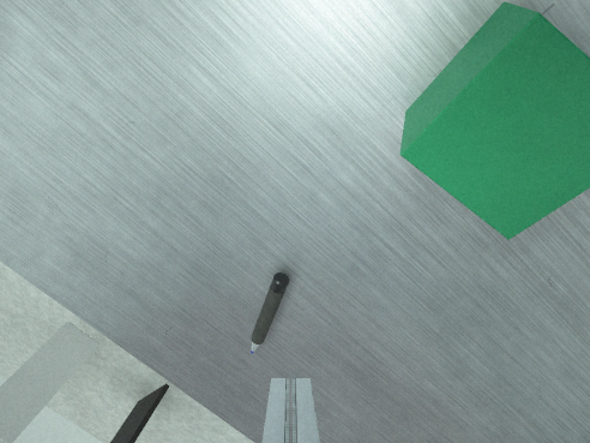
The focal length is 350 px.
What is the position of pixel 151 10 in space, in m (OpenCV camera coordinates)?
(-0.064, -0.093, 0.157)

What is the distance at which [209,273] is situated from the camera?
0.802 ft

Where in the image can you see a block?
(511, 121)

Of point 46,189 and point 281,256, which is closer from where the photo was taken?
point 281,256

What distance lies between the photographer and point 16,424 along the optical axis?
1.91 meters

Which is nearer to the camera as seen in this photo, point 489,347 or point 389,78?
point 389,78

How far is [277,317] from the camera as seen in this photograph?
0.818 ft

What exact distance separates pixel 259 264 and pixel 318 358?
9.2 cm

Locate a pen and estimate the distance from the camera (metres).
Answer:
(269, 309), 0.231 metres

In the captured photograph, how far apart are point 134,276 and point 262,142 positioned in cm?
16.6

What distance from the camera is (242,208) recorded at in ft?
0.67

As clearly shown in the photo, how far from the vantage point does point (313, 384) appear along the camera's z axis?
11.15 inches

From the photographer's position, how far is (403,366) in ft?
0.79

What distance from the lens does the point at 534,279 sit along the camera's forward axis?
0.17 meters

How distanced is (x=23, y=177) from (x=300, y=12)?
0.737ft

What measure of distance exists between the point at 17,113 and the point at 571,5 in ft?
0.91

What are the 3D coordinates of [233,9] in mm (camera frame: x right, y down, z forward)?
(-26, -88, 147)

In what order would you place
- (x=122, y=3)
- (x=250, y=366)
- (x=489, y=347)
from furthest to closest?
(x=250, y=366) > (x=489, y=347) > (x=122, y=3)

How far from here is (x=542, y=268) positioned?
0.558 ft
